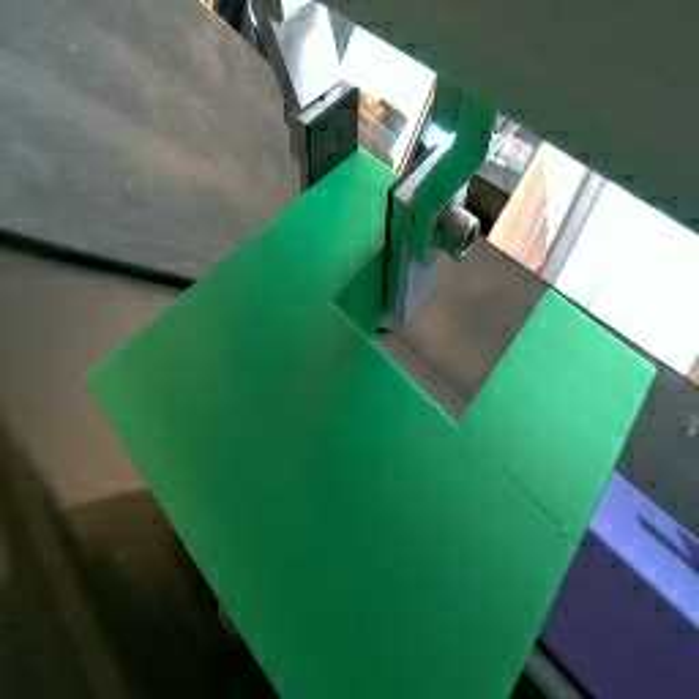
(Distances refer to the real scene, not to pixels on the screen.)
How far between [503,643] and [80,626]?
97 mm

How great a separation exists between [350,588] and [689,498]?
49.2cm

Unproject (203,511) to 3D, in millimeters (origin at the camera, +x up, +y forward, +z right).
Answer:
(-26, 92, -30)

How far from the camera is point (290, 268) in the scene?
121mm

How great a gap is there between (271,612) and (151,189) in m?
0.264

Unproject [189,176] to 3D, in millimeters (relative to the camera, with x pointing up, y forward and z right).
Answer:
(98, 322, -115)

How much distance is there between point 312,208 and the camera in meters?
0.132

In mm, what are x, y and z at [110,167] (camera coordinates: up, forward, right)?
(85, 265, -145)

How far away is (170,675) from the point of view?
0.103m

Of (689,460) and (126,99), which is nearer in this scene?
(126,99)

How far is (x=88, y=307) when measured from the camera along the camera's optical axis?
8.60 inches

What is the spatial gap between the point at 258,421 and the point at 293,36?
8.2cm

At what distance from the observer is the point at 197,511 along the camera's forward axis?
92 mm

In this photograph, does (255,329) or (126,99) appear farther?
(126,99)

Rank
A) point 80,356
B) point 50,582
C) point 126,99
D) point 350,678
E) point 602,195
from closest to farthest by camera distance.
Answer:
point 350,678, point 50,582, point 80,356, point 126,99, point 602,195

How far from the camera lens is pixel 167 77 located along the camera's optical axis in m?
0.322

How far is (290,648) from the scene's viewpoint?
0.266 ft

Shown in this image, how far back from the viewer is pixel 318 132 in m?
0.131

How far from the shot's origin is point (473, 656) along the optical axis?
81 millimetres

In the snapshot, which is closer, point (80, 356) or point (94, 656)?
point (94, 656)

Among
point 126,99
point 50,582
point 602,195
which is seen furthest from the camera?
point 602,195

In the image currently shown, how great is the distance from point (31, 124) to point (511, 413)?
0.869 ft
